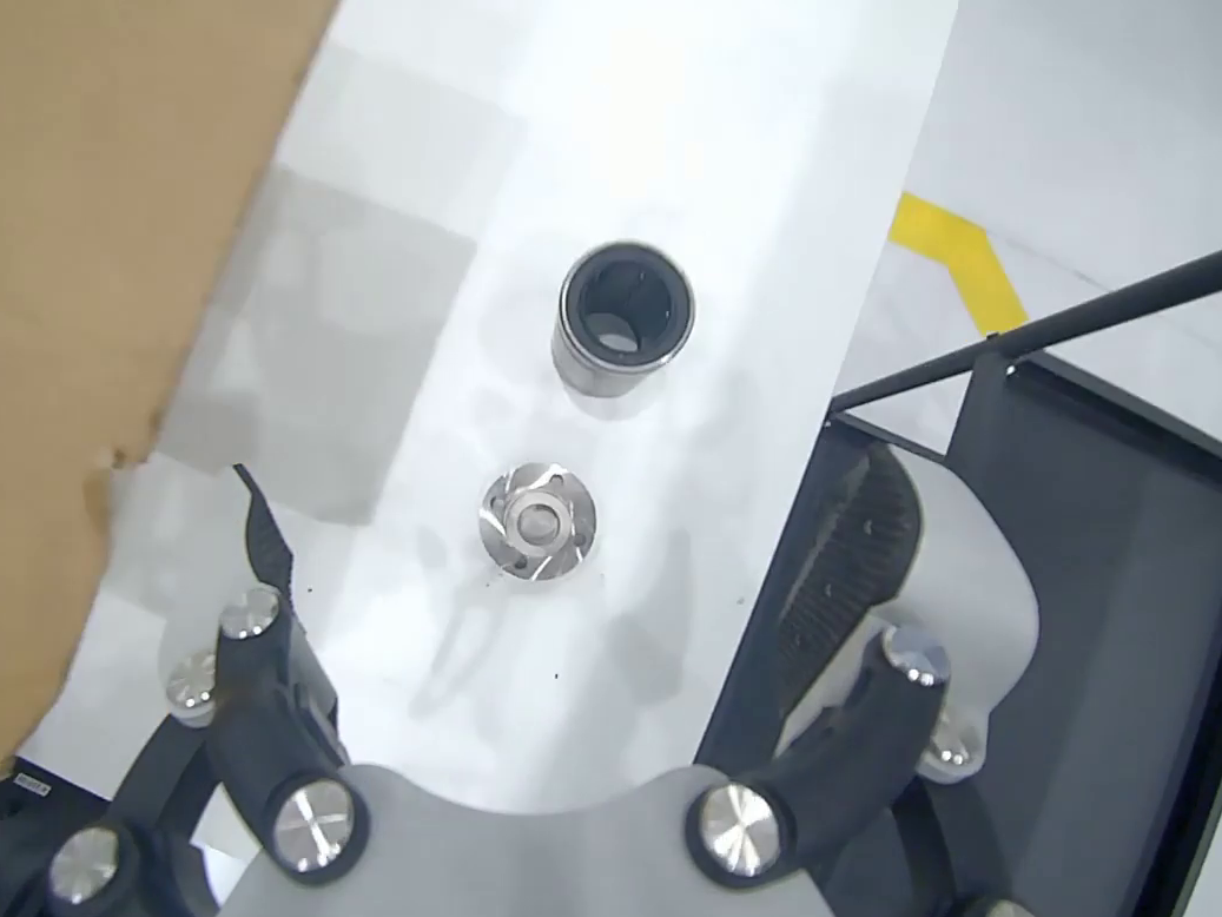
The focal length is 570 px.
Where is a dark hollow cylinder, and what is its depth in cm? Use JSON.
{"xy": [623, 309], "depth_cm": 25.4}
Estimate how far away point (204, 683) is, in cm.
8.0
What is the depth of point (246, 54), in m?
0.12
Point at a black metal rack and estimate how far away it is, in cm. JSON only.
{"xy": [1116, 608], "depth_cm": 49.1}
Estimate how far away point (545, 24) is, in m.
0.29
